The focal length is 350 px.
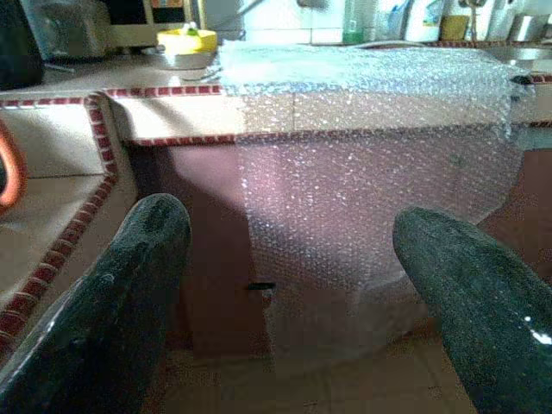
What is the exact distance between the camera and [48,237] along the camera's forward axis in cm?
36.7

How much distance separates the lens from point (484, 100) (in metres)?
0.530

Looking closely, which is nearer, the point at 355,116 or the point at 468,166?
the point at 355,116

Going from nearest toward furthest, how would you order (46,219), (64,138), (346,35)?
(46,219), (64,138), (346,35)

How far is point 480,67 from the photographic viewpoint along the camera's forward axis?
0.538 m

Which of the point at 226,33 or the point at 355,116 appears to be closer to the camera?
the point at 355,116

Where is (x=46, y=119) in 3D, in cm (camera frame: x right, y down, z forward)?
(-30.6, -11.2, 45.3)

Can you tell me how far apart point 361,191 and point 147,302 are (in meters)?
0.534

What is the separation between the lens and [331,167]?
553 mm

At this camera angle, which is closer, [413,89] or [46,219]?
[46,219]

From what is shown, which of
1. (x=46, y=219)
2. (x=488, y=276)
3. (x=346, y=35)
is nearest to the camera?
(x=488, y=276)

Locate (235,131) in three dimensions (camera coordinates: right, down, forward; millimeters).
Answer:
(-66, -111, 524)

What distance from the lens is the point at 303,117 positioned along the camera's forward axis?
0.516 metres

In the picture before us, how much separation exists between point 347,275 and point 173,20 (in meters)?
0.681

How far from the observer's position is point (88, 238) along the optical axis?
0.408 meters

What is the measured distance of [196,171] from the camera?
605mm

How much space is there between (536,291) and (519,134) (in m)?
0.628

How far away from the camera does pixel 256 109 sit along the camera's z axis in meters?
0.509

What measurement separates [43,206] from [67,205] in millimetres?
29

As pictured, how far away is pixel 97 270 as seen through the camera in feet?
0.216

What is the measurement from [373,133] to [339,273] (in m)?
0.271

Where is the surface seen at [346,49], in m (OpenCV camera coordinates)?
(0.120, -0.281, 0.629)

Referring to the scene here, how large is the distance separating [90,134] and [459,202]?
0.605m
